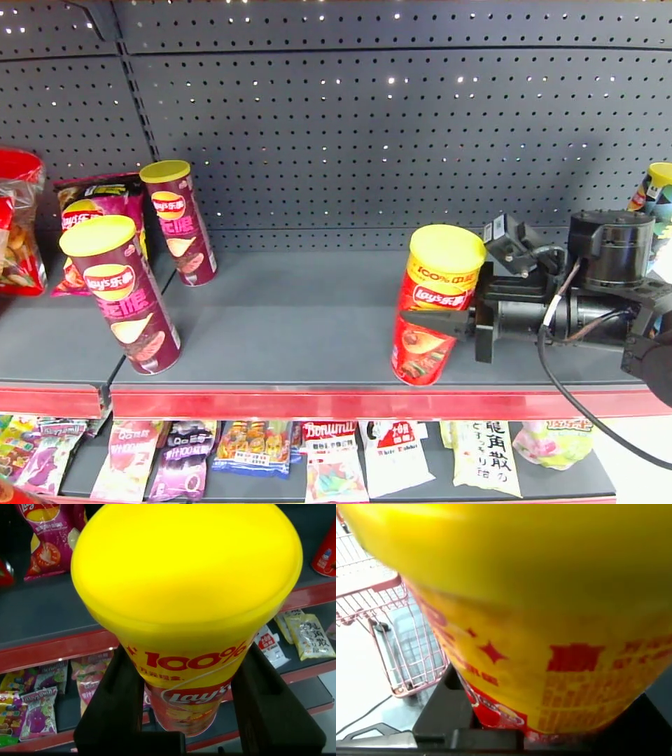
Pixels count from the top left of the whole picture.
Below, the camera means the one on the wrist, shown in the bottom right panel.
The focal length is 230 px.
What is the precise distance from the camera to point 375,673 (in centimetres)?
122.1

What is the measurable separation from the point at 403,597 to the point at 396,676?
0.655 m

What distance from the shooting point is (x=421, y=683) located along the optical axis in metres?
1.192

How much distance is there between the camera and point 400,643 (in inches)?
52.77

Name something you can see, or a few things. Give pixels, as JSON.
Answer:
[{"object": "red wire cart", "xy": [372, 608]}]

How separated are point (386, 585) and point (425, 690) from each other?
688mm

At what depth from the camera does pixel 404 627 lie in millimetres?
1407

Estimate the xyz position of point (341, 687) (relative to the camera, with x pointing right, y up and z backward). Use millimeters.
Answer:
(-832, -296, -1193)

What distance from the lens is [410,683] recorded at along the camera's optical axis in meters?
1.194

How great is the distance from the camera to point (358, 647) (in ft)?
4.341

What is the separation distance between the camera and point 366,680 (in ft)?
3.962

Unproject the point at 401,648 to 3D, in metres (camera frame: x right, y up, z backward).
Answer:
(-0.581, -0.105, -1.317)

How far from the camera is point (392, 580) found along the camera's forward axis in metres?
0.622

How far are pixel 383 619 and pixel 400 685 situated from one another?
46.4cm
